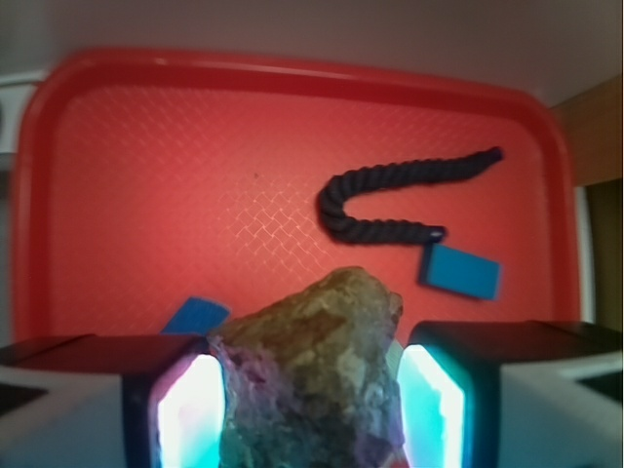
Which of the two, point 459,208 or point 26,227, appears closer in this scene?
point 26,227

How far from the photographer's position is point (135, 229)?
20.3 centimetres

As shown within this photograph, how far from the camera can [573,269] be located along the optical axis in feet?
0.855

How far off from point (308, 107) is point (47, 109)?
17.2 centimetres

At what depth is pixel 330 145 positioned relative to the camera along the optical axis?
23.2cm

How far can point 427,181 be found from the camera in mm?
244

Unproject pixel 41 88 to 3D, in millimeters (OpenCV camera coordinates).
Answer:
(-162, -96, 188)

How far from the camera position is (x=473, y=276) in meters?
0.238

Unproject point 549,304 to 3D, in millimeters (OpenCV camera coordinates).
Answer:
(221, 58, 265)

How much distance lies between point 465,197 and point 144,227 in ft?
0.786

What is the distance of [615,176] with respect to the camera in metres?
0.240

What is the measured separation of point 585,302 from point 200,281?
13.81 inches

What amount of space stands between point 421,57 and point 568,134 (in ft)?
0.562

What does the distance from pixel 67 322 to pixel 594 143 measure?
429 millimetres

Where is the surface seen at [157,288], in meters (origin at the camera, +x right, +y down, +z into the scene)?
(-0.089, 0.032, 0.203)

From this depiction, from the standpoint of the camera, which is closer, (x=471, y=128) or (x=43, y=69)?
(x=43, y=69)

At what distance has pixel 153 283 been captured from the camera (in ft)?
0.666

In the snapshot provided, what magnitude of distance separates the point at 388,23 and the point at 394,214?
129 millimetres

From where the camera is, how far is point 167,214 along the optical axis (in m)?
0.207

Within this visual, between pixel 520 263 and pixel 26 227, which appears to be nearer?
pixel 26 227

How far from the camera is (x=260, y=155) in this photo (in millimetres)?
222
